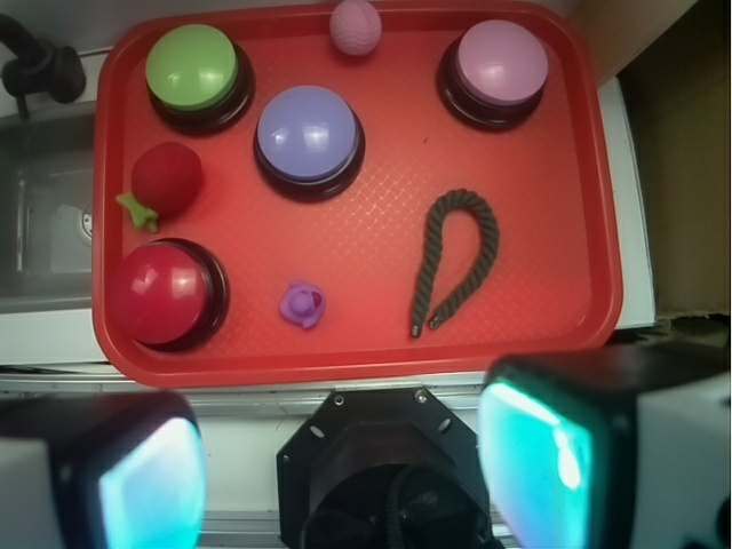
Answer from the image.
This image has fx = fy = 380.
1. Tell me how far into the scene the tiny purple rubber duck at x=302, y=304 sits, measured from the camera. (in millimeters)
In this image, the depth of the tiny purple rubber duck at x=302, y=304 is roughly 268 mm.
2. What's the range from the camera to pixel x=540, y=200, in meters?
The camera sees pixel x=540, y=200 at a depth of 0.300 m.
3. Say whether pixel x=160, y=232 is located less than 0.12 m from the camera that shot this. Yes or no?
No
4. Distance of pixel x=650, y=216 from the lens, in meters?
Relative to the camera, pixel x=650, y=216 sits at a depth of 0.304 m.
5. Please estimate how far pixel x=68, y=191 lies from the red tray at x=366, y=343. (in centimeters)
In the real scene, pixel x=68, y=191 and the red tray at x=366, y=343 are separated by 27.4 cm, point to point.
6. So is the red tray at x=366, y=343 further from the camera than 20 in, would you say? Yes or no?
No
